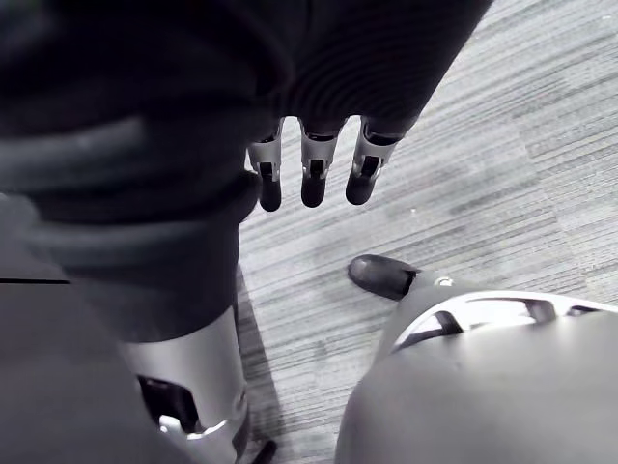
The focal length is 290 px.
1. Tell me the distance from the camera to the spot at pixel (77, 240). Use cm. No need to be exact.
about 5 centimeters
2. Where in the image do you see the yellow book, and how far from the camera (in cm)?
not in this picture
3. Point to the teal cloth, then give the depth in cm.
no teal cloth visible
